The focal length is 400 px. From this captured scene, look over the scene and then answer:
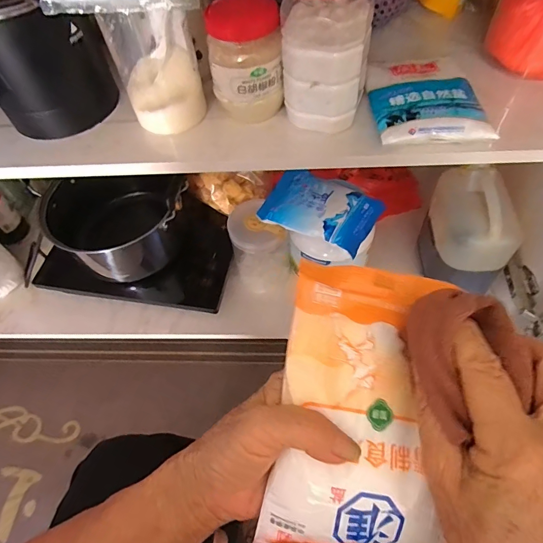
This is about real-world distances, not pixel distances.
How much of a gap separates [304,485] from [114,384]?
615 mm

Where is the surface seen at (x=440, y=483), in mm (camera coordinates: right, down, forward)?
(83, 103, 196)

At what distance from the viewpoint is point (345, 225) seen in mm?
570

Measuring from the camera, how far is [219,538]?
553mm

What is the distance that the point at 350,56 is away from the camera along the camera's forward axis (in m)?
0.37

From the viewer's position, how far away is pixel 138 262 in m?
0.70

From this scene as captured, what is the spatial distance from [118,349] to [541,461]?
70.2cm

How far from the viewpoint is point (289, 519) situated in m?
0.22

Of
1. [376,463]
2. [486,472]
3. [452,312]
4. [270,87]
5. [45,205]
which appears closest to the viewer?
[486,472]

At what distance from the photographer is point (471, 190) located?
1.869 feet

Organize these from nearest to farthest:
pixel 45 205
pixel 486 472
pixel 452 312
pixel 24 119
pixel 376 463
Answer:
pixel 486 472 < pixel 452 312 < pixel 376 463 < pixel 24 119 < pixel 45 205

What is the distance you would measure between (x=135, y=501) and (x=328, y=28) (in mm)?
407

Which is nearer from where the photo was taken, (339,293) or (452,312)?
(452,312)

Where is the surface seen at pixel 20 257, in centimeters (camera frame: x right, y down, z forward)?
(-55.6, -3.1, 87.7)

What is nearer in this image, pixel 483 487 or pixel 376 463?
pixel 483 487

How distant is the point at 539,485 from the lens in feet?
0.56

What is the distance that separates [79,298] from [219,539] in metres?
0.47

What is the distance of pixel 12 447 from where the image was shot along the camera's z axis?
0.70m

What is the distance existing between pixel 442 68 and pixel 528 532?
1.467ft

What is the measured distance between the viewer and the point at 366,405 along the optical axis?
9.10 inches

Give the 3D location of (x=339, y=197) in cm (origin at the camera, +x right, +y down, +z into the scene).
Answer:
(10.4, -11.2, 59.9)

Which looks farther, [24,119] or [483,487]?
[24,119]

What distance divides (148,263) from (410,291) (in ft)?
1.83
